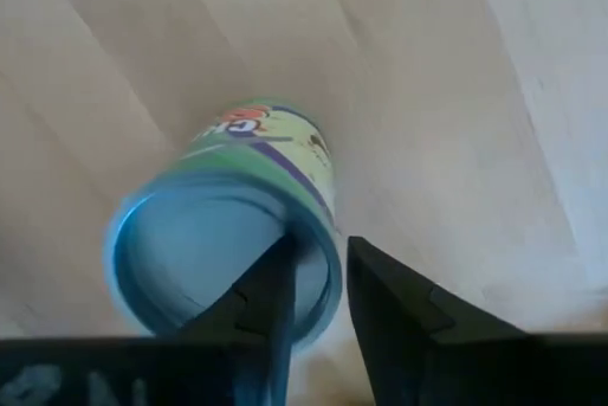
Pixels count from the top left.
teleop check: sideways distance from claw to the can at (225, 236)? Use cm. My estimate is 2.9 cm left.
